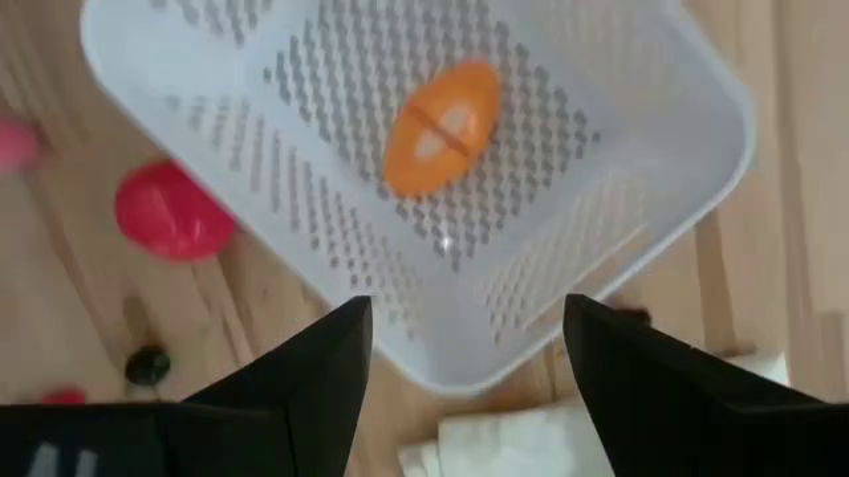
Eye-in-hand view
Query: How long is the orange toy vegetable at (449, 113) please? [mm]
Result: 70 mm.
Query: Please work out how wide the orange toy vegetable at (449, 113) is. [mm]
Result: 42 mm.
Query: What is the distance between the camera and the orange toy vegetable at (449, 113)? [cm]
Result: 19.0 cm.
